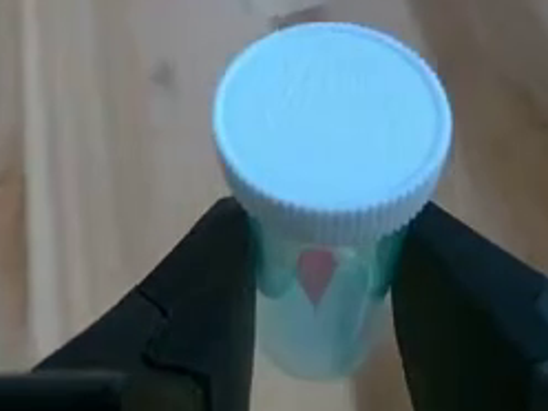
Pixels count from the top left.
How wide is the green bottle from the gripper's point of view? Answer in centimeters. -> 2.1 cm.
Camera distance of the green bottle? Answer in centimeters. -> 7.4 cm.
